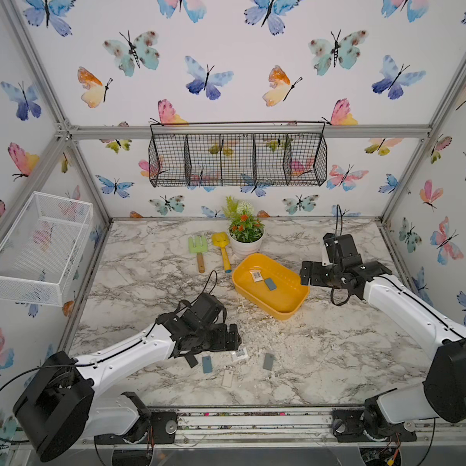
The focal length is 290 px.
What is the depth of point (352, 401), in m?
0.799
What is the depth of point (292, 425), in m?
0.768
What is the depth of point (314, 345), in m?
0.899
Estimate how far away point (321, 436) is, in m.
0.745
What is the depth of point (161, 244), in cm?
115.3
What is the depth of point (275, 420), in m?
0.780
